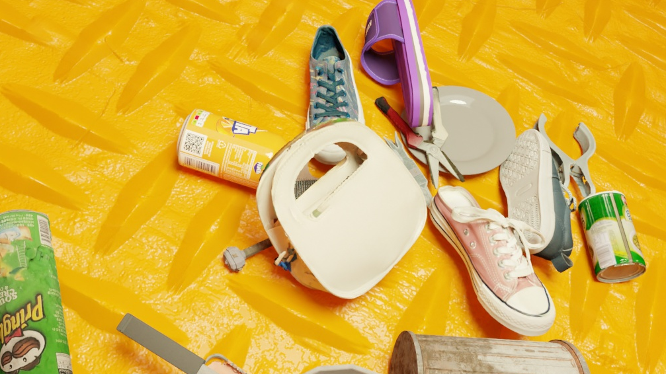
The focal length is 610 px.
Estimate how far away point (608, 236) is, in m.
0.844
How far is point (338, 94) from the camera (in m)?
0.845
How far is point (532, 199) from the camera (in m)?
0.831
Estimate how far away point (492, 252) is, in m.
0.725
